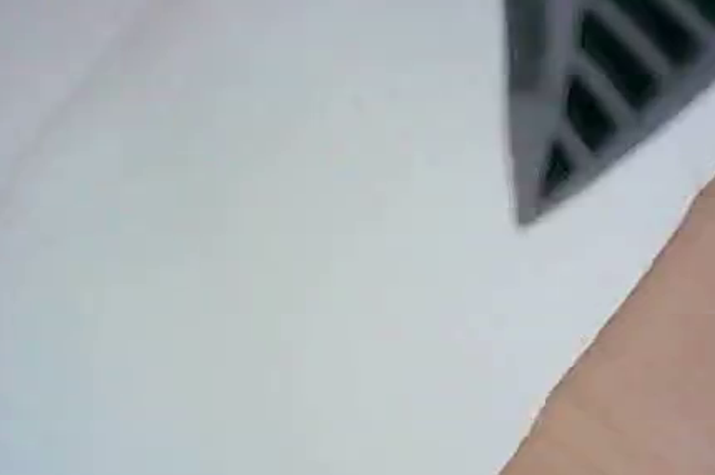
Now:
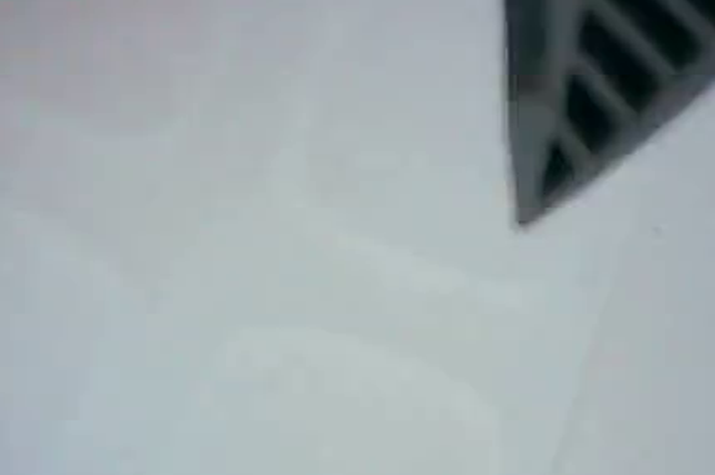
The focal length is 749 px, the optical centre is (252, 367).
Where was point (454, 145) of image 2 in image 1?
out of view
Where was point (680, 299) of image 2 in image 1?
out of view
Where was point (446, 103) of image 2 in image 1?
out of view
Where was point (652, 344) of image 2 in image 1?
out of view
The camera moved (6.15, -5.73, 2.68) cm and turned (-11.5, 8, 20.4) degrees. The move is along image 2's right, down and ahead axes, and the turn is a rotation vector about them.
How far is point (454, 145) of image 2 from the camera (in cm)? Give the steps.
In image 1: out of view, so can't triangulate
Estimated depth ≈ 25.5 cm
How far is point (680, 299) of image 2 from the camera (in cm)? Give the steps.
In image 1: out of view, so can't triangulate
Estimated depth ≈ 25.7 cm
